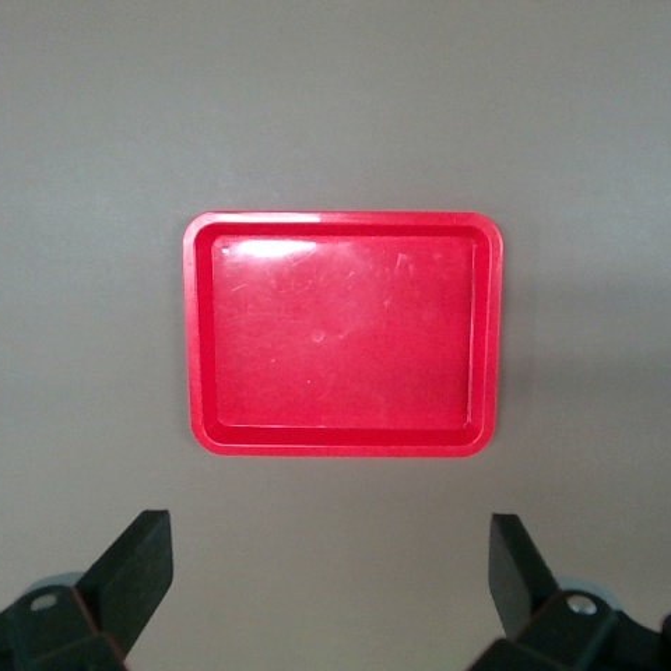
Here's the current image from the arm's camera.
distance from camera to the red tray seen at (x=340, y=222)?
A. 562 millimetres B. 352 millimetres C. 898 millimetres D. 220 millimetres
Answer:
A.
For the red tray seen at (x=340, y=222), give the up-or-down offset from the gripper's boresight in the wrist image.
A. 149 millimetres down B. 149 millimetres up
Answer:
B.
